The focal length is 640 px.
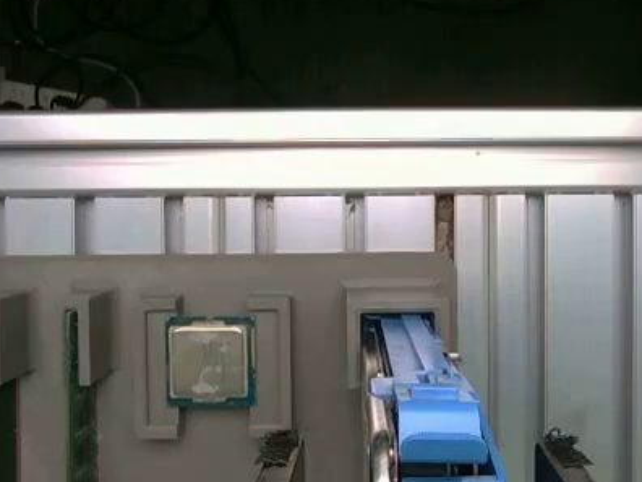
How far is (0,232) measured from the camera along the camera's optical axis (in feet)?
0.954

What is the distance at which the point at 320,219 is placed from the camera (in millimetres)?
282

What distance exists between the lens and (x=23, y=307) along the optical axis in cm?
27.6

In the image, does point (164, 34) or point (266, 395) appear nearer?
point (266, 395)

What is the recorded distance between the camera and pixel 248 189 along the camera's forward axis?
11.16 inches

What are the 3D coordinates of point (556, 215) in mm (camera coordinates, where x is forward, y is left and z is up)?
(277, -104, 11)

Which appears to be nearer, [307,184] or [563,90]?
[307,184]

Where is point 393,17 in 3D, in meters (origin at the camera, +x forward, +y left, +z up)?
(1.077, -0.124, 0.384)

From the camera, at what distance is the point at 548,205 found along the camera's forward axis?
277 mm

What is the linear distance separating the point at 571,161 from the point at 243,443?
187mm

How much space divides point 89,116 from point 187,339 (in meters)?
0.107

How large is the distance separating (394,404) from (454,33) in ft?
3.395

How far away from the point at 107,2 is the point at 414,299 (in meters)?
1.041

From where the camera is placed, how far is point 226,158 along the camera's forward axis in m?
0.283

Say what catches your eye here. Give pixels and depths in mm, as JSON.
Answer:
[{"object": "grey holder tray", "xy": [333, 278], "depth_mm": 275}, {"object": "processor chip", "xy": [208, 362], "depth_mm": 268}, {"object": "disk", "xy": [441, 481], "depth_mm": 126}]

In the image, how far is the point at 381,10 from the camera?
107.6 centimetres

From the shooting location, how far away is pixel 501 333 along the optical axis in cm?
28.2
